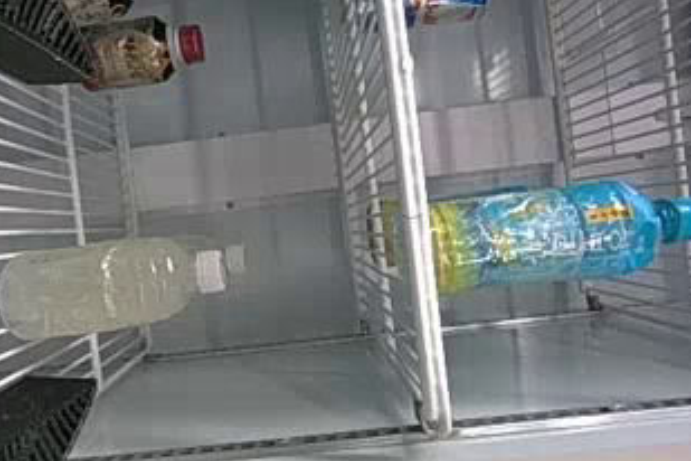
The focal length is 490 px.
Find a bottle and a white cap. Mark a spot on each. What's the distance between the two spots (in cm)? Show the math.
Bottle: at (112, 285), depth ≈ 32.8 cm
White cap: at (211, 269), depth ≈ 34.6 cm
Gap in the image plane ≈ 6.5 cm
Depth gap = 34.6 - 32.8 = 1.8 cm
Total distance = sqrt(gap in the image plane^2 + depth gap^2) = sqrt(6.5^2 + 1.8^2) = 6.7 cm
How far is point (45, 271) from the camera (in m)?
0.329
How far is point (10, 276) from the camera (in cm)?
32.9
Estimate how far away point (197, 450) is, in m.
0.335
